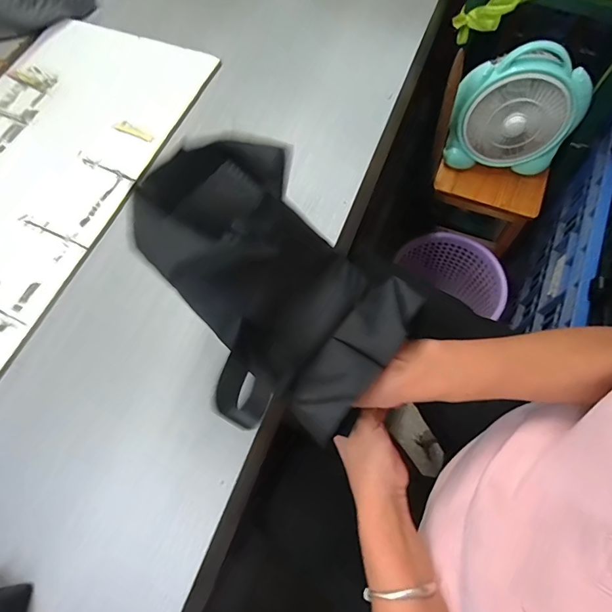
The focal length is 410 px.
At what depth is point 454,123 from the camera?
2.685ft

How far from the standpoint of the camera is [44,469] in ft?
1.40

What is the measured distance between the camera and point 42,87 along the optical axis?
0.63 metres

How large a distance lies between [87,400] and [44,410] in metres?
0.04

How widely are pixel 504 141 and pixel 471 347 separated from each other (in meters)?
0.63

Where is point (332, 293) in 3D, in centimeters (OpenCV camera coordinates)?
(2.4, -1.2, 37.3)

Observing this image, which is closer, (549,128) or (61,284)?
(61,284)

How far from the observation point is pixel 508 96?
754 mm

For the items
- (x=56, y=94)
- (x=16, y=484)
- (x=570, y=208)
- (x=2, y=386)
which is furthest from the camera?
(x=570, y=208)

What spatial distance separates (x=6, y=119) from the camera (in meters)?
0.60

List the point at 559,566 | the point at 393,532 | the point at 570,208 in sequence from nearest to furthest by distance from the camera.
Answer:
the point at 559,566, the point at 393,532, the point at 570,208

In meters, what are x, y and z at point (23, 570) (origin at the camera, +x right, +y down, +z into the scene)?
(-0.270, 0.253, 0.393)

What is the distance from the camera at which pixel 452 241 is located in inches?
39.92

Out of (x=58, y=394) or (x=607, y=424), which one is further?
(x=58, y=394)

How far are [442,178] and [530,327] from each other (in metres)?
0.40

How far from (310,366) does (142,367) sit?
215 mm

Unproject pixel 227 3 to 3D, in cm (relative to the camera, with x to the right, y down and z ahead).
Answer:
(-13.8, -53.1, 72.3)

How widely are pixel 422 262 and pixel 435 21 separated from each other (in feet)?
1.64

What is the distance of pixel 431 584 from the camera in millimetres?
355

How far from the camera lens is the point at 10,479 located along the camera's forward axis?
421 millimetres

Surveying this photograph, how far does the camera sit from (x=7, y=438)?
437 millimetres

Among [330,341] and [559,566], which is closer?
[559,566]

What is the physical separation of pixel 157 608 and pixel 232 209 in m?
0.37
